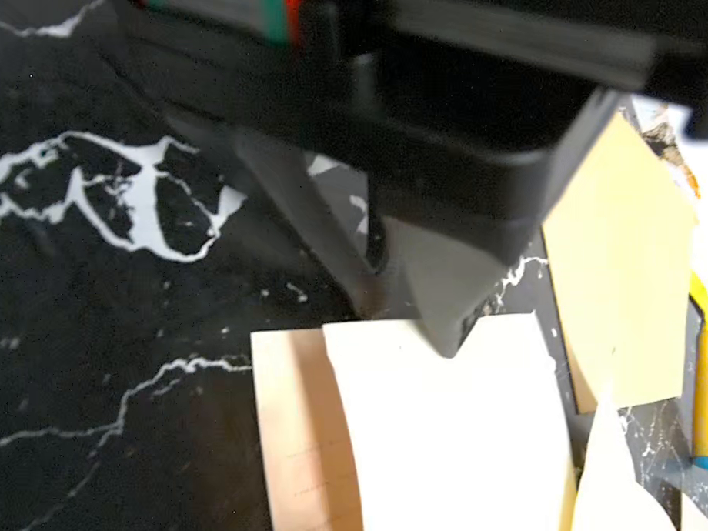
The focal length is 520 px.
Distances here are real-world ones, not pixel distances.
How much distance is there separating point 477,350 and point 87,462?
12.9 cm

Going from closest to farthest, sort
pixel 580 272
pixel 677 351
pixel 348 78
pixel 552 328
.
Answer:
pixel 348 78 → pixel 552 328 → pixel 580 272 → pixel 677 351

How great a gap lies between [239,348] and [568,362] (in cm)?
18.9

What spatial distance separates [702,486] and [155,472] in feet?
1.434

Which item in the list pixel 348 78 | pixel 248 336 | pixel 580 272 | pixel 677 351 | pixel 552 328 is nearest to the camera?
pixel 348 78

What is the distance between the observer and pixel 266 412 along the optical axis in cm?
11.6

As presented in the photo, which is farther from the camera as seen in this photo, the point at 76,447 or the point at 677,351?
the point at 677,351

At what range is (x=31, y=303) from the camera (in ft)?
0.291

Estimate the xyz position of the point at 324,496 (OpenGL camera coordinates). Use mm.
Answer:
(-7, -52, -121)

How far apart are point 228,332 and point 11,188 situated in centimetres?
4.6

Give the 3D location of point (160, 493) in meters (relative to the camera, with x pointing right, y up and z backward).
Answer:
(-0.035, -0.039, -0.095)

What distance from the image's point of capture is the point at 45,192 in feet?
0.313

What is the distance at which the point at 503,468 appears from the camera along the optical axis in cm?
17.5

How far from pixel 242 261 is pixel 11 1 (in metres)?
0.062

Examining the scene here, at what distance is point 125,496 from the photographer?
0.091 meters

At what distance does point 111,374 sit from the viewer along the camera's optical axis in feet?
0.311

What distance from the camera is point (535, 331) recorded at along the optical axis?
22.3cm

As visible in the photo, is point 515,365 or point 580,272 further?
point 580,272

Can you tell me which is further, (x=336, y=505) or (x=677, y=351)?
(x=677, y=351)

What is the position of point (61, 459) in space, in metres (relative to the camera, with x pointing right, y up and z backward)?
(-0.048, -0.030, -0.085)

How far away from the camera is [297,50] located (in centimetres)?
6.4

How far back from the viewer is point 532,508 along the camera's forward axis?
184 millimetres
